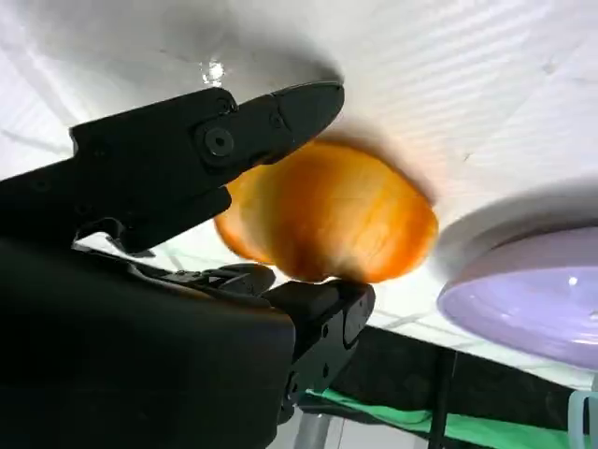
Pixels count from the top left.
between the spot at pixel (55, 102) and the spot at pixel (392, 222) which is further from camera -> spot at pixel (55, 102)
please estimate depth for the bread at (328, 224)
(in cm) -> 13.3
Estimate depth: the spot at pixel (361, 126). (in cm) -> 13.4
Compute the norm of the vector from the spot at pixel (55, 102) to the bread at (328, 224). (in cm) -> 15.0
